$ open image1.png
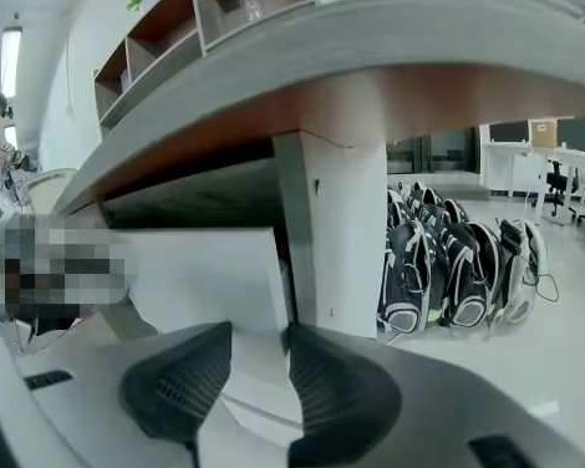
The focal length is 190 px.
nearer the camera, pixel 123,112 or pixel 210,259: pixel 210,259
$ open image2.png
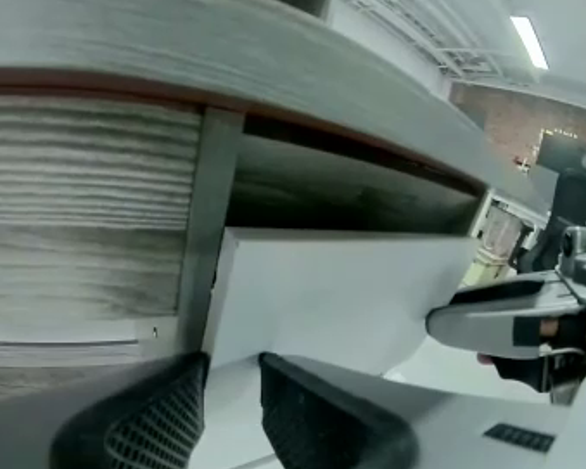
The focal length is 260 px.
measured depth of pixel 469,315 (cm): 15
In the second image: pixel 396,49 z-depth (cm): 354
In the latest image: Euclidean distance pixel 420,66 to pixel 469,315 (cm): 520
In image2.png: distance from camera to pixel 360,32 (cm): 314
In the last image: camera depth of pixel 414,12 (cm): 287
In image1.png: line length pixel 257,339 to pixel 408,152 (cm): 326
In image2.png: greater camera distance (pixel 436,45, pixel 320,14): pixel 436,45
